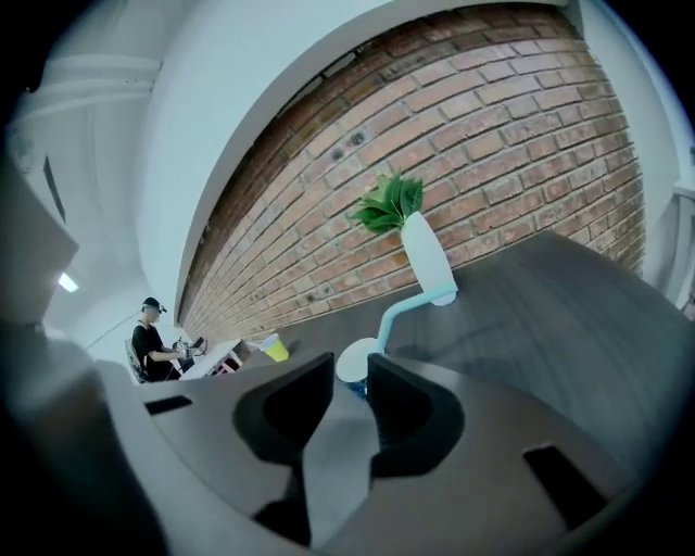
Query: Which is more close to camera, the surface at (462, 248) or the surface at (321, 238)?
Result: surface at (462, 248)
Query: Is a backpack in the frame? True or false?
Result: false
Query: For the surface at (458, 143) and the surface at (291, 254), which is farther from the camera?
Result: surface at (291, 254)
